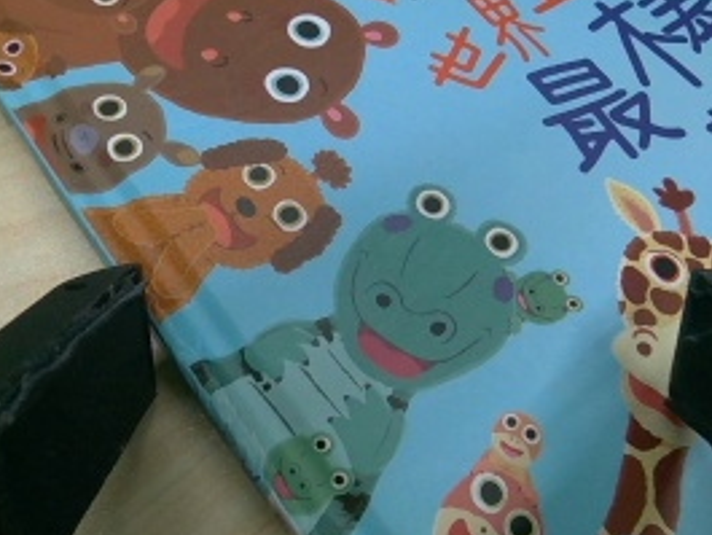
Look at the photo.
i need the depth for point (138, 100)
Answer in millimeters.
116 millimetres

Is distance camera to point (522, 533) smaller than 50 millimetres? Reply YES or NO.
NO

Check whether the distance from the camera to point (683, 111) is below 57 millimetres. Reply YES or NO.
NO

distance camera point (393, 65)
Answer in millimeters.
124 millimetres

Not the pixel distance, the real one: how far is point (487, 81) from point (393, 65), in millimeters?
21 millimetres

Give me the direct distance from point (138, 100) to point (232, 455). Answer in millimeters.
71 millimetres

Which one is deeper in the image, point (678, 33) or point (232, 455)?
Point (678, 33)

